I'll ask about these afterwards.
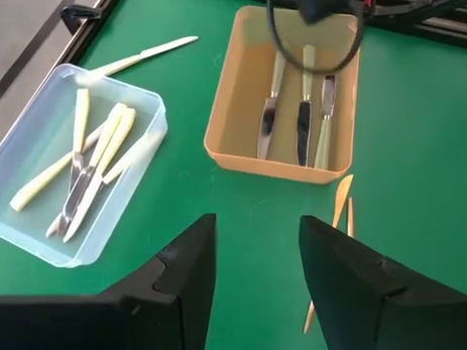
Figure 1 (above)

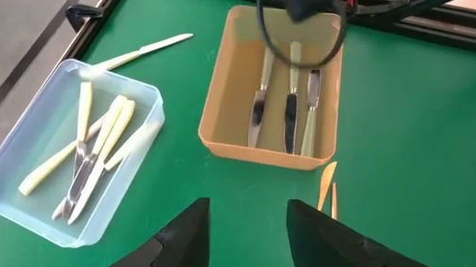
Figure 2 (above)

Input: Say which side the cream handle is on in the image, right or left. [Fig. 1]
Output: left
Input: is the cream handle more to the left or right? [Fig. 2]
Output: left
